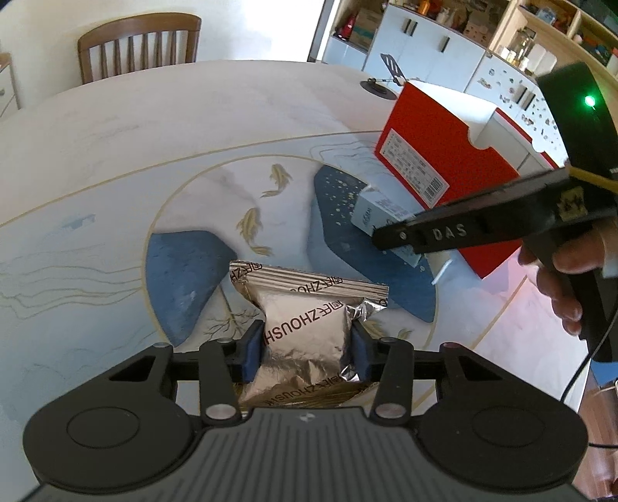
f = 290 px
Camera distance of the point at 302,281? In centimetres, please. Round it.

Approximately 15 centimetres

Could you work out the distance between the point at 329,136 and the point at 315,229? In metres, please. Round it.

Approximately 0.16 metres

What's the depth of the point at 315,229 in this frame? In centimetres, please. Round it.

Approximately 24 centimetres

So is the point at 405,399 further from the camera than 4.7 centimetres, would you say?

Yes

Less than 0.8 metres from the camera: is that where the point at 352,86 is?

Yes

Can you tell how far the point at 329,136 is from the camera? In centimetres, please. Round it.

Approximately 34 centimetres

